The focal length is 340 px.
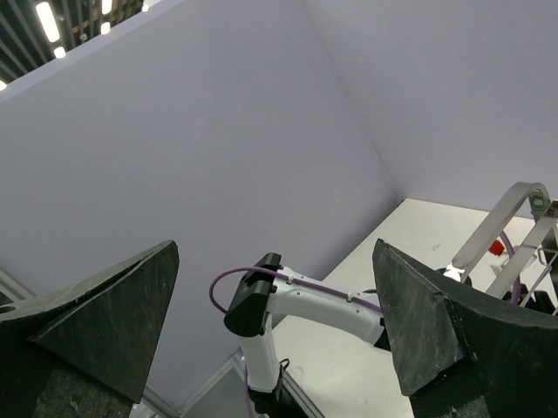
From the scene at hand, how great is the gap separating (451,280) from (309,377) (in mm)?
843

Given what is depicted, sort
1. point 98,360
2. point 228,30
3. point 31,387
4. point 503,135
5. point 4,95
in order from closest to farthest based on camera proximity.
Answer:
point 31,387, point 98,360, point 4,95, point 503,135, point 228,30

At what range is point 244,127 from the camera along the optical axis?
949 mm

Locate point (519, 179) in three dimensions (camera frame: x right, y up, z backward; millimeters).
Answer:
(568, 67, -824)

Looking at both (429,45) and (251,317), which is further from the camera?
(429,45)

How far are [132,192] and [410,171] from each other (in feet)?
2.741

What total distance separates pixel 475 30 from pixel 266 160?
58.3 centimetres

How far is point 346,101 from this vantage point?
1.100 metres

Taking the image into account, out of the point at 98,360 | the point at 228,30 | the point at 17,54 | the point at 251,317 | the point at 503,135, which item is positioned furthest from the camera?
the point at 17,54

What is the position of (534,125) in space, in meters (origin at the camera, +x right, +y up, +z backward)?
(0.524, 0.171, -0.712)

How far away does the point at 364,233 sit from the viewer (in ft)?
3.984

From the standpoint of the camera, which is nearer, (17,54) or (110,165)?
(110,165)

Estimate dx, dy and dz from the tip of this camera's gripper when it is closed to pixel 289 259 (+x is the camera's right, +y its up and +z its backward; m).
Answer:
(0.018, -0.148, -0.933)

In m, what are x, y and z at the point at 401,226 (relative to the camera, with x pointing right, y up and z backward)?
(0.376, -0.064, -1.111)

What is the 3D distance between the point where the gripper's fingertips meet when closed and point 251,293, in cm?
38.6

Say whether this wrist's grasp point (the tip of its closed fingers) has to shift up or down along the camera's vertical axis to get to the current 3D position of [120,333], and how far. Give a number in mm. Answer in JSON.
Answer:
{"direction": "down", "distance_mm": 19}

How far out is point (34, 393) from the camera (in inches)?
2.68

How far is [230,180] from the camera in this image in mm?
952

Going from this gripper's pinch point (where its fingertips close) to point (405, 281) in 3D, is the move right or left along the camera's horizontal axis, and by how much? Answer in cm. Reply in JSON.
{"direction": "right", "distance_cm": 4.3}

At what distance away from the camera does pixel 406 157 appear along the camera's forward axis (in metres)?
1.088

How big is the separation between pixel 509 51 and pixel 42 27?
159.70 inches

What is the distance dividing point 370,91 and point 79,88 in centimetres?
76.4

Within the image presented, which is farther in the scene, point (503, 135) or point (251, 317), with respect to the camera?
point (503, 135)

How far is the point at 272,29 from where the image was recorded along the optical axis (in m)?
0.947

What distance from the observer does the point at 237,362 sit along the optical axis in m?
1.007

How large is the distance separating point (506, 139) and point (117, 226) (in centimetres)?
94.3

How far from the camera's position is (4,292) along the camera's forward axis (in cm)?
70.7
